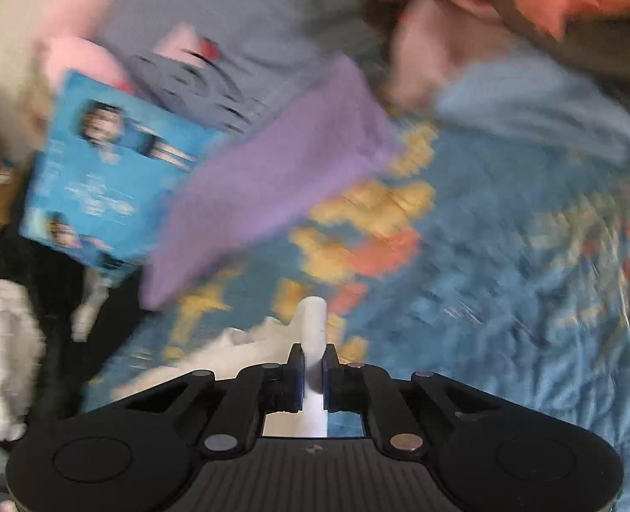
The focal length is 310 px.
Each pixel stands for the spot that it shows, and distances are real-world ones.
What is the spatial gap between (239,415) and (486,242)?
161 millimetres

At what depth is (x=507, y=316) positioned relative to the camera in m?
0.14

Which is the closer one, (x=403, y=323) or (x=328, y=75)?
(x=403, y=323)

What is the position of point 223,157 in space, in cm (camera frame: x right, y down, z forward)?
(-14.7, -16.1, 47.7)

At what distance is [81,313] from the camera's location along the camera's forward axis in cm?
61.4

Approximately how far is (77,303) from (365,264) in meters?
0.76

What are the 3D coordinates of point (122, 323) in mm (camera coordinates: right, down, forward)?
(-341, 115, 473)

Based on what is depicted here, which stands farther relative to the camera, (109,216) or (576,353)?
(109,216)

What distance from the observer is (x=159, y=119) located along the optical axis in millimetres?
515

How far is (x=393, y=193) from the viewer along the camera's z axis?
9.06 inches

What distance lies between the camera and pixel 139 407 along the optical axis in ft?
0.21

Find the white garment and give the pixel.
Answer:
[246, 350]

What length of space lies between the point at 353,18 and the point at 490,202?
1.353 feet

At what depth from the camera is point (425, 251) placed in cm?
18.8

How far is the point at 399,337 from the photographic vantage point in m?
0.17

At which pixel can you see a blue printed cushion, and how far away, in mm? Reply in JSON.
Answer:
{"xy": [103, 169], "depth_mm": 486}

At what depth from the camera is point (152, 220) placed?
54.5 centimetres

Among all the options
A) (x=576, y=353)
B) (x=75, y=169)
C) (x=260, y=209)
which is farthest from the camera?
(x=75, y=169)

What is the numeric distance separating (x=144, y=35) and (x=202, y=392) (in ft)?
2.31
